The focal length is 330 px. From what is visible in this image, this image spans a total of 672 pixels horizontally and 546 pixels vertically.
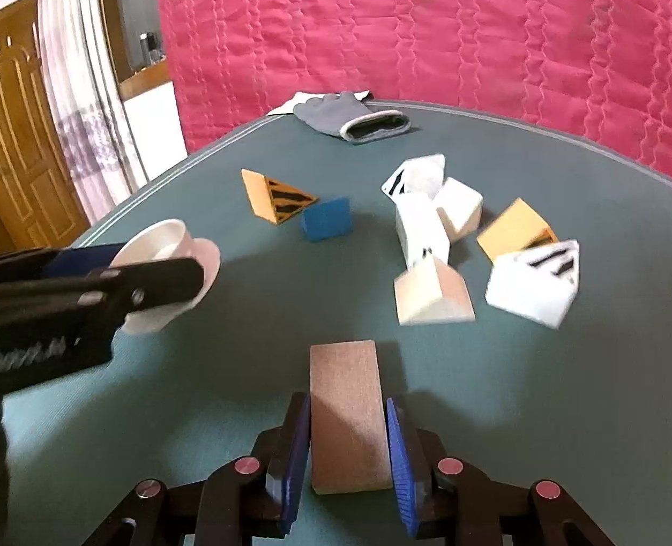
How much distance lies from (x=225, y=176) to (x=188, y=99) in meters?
0.589

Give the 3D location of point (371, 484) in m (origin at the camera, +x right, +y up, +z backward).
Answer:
(0.011, -0.068, -0.092)

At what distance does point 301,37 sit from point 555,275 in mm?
592

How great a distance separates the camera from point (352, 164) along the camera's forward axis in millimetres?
302

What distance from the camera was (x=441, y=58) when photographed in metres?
0.414

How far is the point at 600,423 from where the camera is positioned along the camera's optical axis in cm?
10.0

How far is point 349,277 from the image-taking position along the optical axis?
7.33 inches

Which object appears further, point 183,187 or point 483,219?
point 183,187

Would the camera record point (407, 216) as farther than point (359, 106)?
No

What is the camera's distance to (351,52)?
18.74 inches

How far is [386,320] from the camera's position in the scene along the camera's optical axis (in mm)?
160

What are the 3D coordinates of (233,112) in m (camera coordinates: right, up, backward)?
(-0.235, 0.376, -0.674)

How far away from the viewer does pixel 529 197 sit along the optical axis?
0.236 metres

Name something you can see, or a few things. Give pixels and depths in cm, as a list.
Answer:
- long brown wooden block (345,376): 12.1 cm

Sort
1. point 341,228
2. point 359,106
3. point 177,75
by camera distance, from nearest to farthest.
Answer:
point 341,228
point 359,106
point 177,75

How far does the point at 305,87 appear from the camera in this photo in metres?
0.557

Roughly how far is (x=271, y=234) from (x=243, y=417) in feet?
0.439
